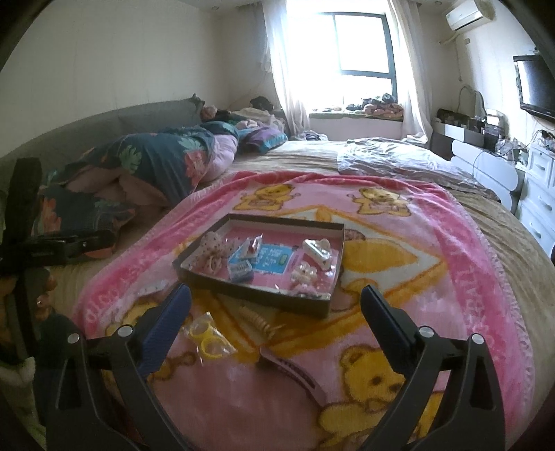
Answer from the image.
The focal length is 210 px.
> How far apart are the point at 289,299 and the point at 97,178 in real space, point to point? Roughly is fine. Spell it out.
seventy-eight centimetres
> Looking at this photo, what's the depth of the point at 197,266? Roughly is fine. Spell it out.
forty centimetres
> What's the depth to the point at 312,207? Roughly is fine. Spell it out.
sixty-one centimetres
> Can you tell how much farther the camera is from the point at 97,178 than from the point at 289,299? Roughly is fine. Spell it out.
twenty-seven centimetres
> Is it more than 60 centimetres from the camera to the point at 406,157?
yes
